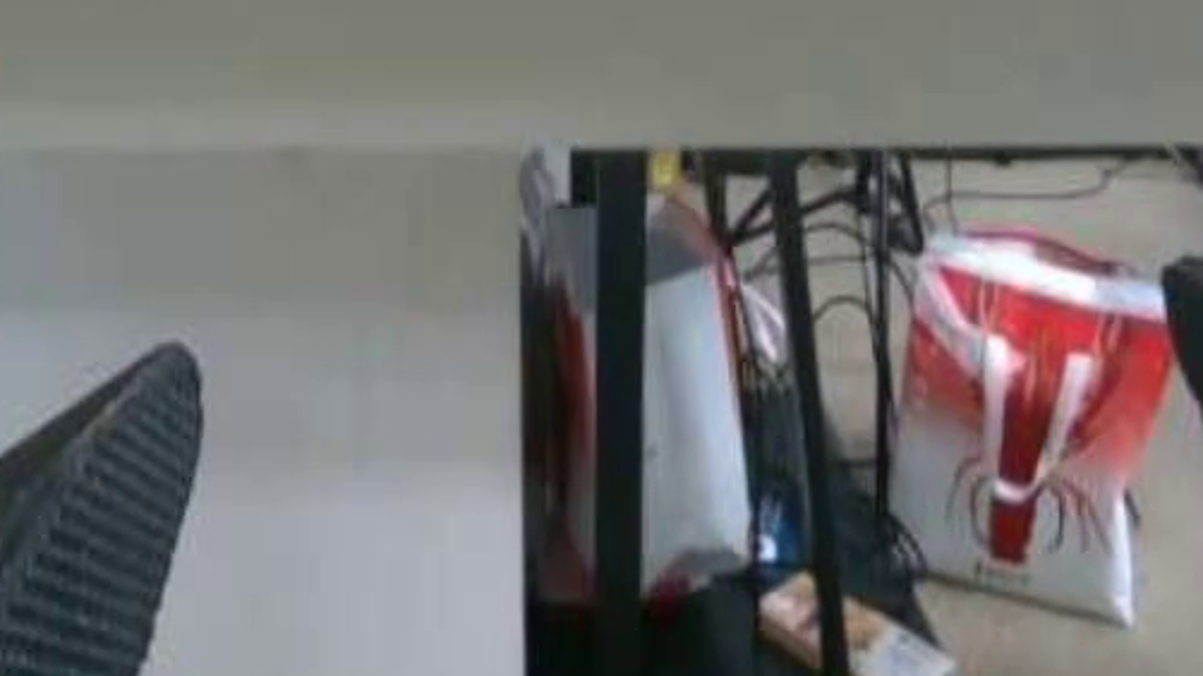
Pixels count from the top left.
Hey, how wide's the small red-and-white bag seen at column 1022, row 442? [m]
0.27 m
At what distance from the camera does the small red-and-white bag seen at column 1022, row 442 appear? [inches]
51 in
